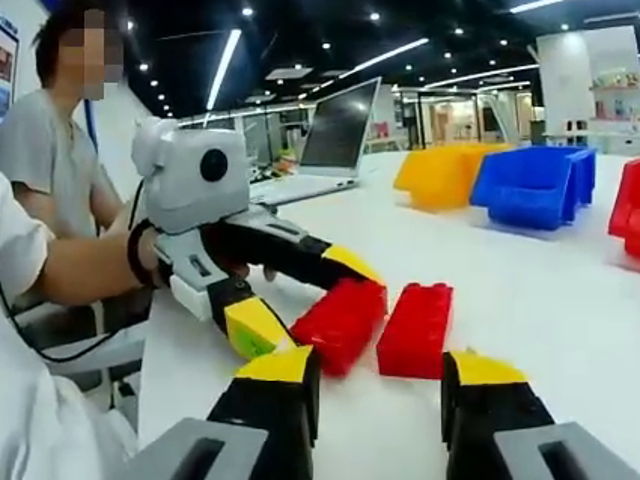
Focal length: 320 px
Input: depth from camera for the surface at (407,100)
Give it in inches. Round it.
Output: 184 in.
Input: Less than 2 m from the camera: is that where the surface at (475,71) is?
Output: No
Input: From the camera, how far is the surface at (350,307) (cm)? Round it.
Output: About 17 cm from the camera.
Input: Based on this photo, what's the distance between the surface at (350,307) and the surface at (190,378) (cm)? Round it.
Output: I'd say 11 cm.
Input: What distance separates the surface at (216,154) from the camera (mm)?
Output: Around 202 mm.
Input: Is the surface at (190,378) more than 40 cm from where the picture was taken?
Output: No
